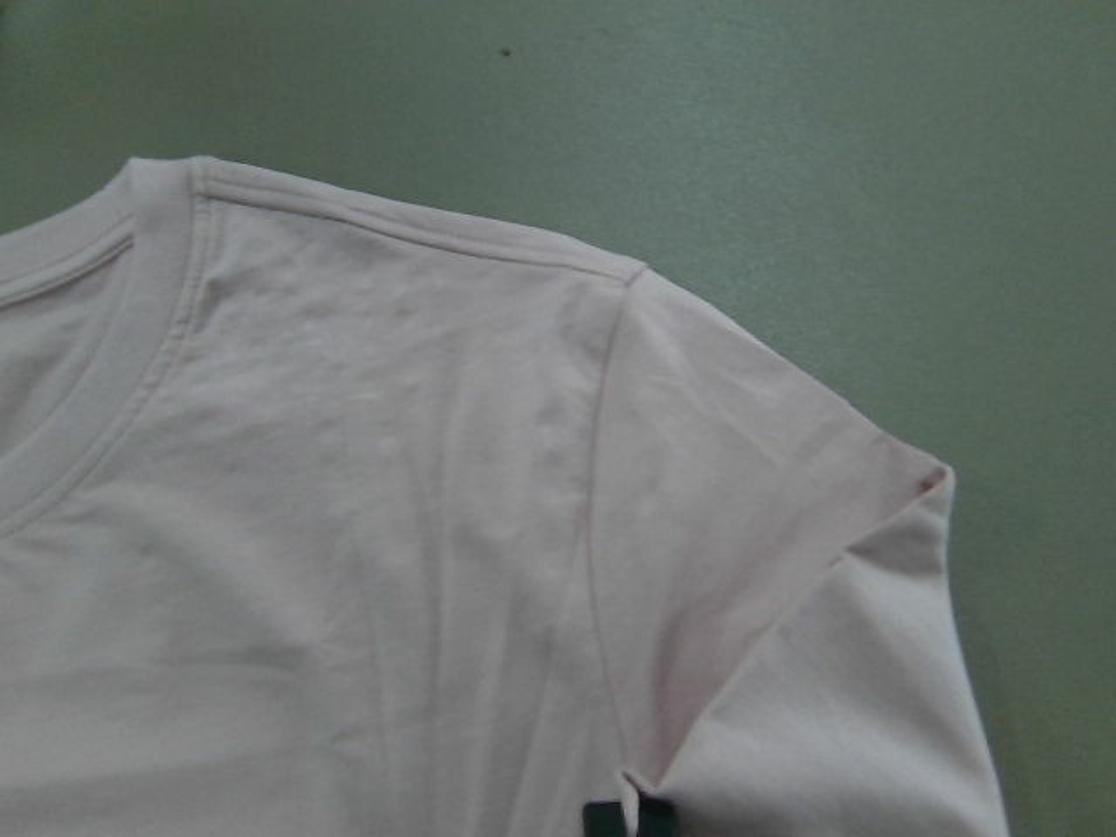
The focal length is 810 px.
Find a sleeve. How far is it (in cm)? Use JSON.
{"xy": [780, 649], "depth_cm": 17.1}
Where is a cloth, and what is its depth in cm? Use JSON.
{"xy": [415, 522], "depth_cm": 20.1}
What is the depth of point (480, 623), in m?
0.191
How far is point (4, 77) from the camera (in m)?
0.257
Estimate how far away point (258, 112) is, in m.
0.245
